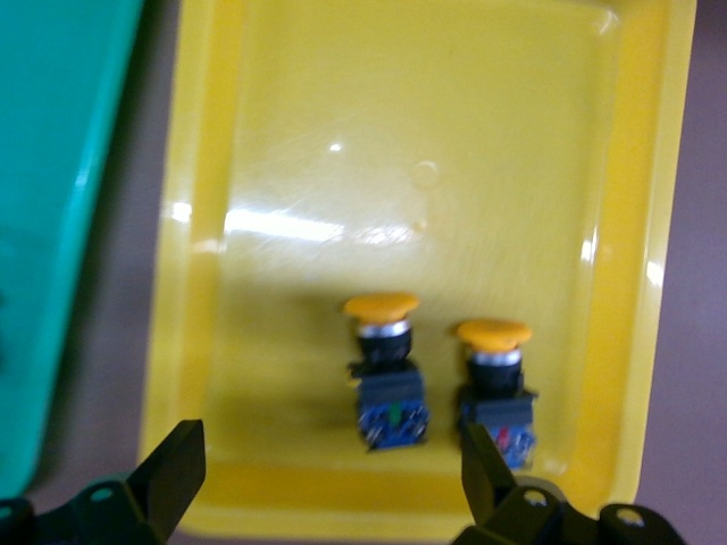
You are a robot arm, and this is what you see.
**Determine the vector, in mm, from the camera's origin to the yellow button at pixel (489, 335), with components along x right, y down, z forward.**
65, 32, 232

